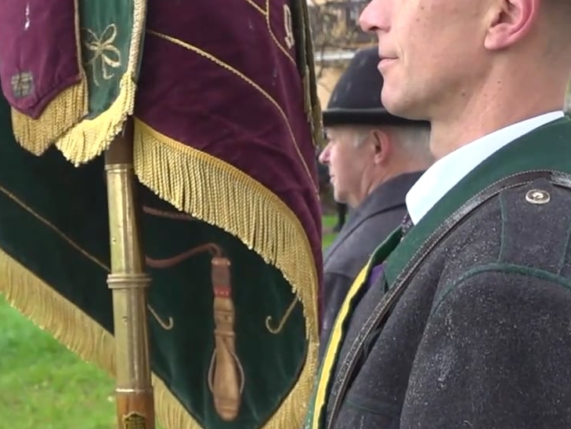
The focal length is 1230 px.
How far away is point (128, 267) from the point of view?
7.64 ft

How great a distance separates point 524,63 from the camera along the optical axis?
5.40 feet

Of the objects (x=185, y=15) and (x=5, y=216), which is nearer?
(x=185, y=15)

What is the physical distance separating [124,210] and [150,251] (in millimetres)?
613

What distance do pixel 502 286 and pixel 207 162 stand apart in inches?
43.1

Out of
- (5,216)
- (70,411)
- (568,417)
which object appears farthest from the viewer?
(70,411)

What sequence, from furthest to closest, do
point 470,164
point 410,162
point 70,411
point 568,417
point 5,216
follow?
point 70,411 → point 410,162 → point 5,216 → point 470,164 → point 568,417

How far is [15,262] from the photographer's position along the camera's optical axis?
284 cm

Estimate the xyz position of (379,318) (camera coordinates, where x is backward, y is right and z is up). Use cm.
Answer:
(-156, 12, -13)

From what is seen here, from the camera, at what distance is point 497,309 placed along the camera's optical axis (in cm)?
133

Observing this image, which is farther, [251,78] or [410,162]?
[410,162]

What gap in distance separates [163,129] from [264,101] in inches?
8.7

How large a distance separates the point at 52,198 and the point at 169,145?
639 millimetres

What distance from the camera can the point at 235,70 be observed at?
2.39 m

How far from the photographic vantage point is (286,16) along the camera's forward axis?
2543mm

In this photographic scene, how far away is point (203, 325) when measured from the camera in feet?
9.86

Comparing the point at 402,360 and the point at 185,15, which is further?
the point at 185,15

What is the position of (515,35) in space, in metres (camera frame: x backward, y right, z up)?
(-1.62, 0.30, 0.23)

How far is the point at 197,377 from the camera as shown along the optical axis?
3015mm

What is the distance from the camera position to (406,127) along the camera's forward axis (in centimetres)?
327

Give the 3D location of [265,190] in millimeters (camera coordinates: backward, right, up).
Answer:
(-2439, -39, 46)

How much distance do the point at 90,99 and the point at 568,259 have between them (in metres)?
1.30

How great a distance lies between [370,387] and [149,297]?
1.51 meters
